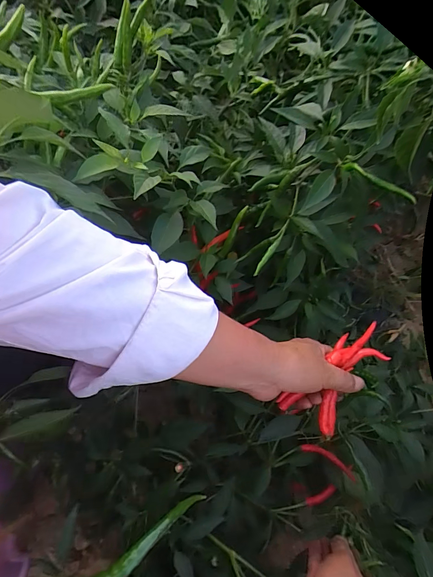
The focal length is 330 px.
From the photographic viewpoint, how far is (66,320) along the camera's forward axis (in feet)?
0.714

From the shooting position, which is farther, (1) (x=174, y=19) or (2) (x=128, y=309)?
(1) (x=174, y=19)

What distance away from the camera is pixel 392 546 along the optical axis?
1.678 ft

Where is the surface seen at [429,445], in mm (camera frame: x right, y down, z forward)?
(364, 269, 572)

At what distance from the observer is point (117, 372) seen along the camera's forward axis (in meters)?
0.247

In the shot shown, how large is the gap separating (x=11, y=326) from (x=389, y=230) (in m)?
0.804

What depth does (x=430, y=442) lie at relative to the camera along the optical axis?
0.580 meters

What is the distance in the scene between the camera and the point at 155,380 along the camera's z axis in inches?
10.57

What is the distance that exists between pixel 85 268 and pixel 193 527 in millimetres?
310

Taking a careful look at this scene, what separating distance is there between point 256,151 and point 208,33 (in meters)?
0.333

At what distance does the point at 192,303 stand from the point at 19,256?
0.380ft

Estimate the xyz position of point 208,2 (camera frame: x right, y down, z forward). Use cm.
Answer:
(-1.6, -59.3, 69.4)

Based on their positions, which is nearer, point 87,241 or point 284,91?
point 87,241

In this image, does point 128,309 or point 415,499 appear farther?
point 415,499

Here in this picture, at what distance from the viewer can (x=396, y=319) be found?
0.717 m

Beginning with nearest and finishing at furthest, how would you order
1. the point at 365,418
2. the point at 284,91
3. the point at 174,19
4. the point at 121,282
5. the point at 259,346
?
1. the point at 121,282
2. the point at 259,346
3. the point at 284,91
4. the point at 365,418
5. the point at 174,19

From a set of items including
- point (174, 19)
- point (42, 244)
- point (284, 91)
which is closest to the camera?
point (42, 244)

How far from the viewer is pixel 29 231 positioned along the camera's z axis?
19.4 centimetres

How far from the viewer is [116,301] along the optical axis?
224 millimetres

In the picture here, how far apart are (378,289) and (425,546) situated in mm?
456

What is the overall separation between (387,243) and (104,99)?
68.8 centimetres

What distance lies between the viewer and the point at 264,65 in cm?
52.7

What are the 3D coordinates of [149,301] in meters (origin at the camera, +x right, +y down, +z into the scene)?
(-0.047, 0.009, 0.234)
